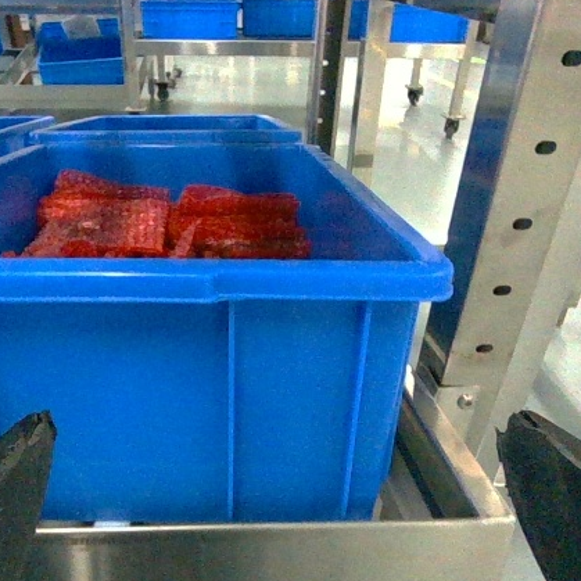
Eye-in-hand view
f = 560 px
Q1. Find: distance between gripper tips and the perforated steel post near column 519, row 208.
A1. ~0.307 m

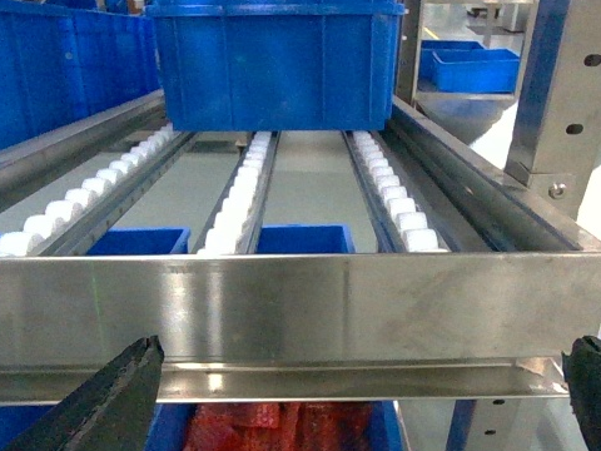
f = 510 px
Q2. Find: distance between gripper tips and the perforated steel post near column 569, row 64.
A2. ~0.321 m

